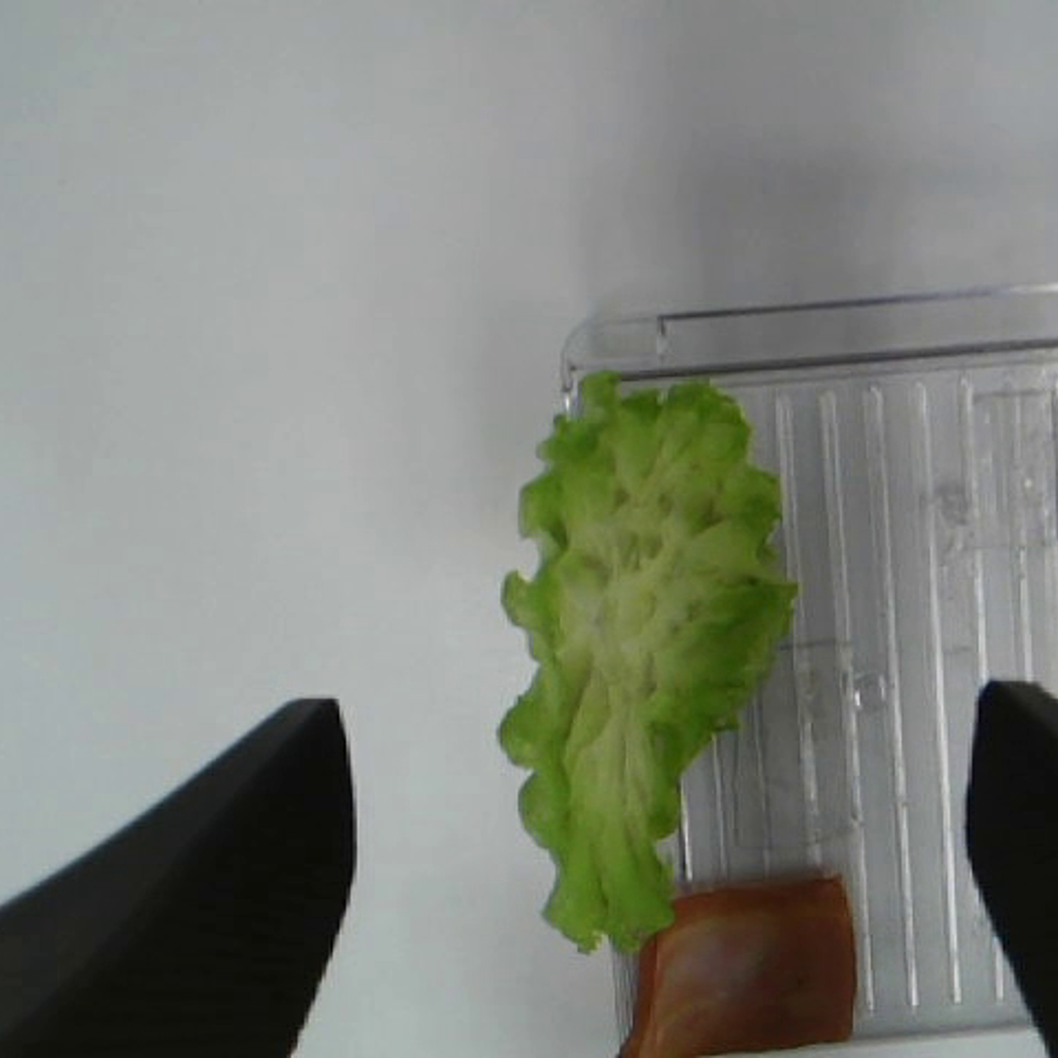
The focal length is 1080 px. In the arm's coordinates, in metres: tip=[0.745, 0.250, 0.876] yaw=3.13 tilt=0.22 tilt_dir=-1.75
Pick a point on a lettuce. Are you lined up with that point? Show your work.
Lettuce: pixel (653, 607)
Spot straight below the gripper: (625, 567)
Offset right in the image ≈ 0.007 m
Offset up in the image ≈ -0.013 m
Image right, in the arm's axes = (cos(yaw), sin(yaw)) = (cos(3.13), sin(3.13)) = (-1.000, 0.012)
Image up, in the arm's axes = (-sin(yaw), cos(yaw)) = (-0.012, -1.000)
Move = offset right × image right + offset up × image up = 0.007 × (-1.000, 0.012) + (-0.013) × (-0.012, -1.000) = (-0.007, 0.013) m
Goal = tip + move = (0.745, 0.250) + (-0.007, 0.013) = (0.738, 0.263) m
Length of the move = √((-0.007)² + 0.013²) = 0.015 m
Lined up (within 0.02 m)? 0.015 < 0.02, so yes
